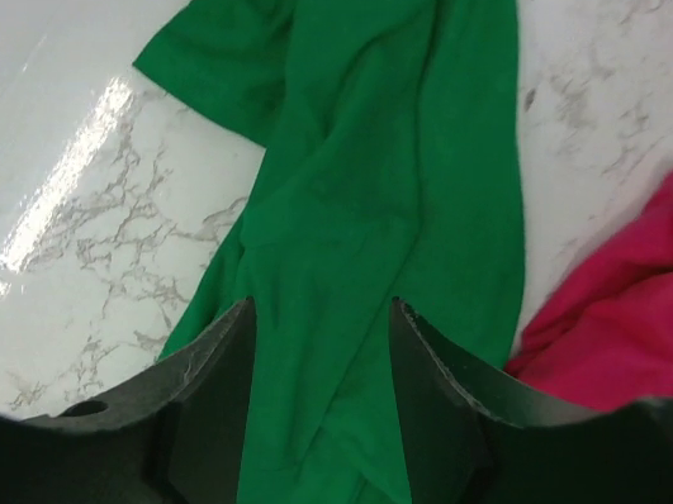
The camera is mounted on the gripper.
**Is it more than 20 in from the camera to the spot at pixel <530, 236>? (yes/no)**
no

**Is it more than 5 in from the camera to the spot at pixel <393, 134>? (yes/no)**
yes

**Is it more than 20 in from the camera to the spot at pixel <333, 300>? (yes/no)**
no

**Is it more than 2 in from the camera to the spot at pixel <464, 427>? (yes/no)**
yes

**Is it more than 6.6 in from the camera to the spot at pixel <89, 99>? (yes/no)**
yes

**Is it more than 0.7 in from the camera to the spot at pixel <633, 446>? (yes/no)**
yes

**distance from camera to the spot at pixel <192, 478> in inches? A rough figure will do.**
3

